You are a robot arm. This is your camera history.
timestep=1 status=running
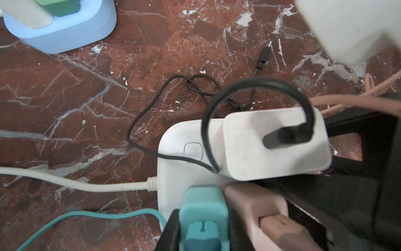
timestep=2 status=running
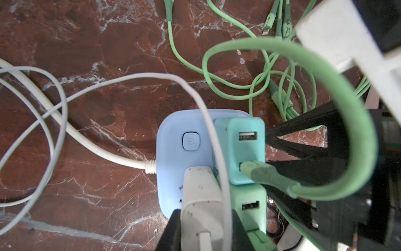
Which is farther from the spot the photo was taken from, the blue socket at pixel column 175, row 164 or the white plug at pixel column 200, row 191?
The blue socket
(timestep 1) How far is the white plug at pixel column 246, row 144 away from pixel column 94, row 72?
18.8 centimetres
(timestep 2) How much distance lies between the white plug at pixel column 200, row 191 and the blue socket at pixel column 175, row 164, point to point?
5.3 centimetres
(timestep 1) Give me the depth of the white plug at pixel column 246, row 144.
7.9 centimetres
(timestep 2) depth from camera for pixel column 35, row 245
15.9 centimetres
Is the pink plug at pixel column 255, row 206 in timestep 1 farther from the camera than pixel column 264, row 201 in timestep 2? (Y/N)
N
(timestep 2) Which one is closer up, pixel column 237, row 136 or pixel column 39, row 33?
Pixel column 237, row 136
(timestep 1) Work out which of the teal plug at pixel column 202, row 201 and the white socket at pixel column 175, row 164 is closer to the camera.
The teal plug
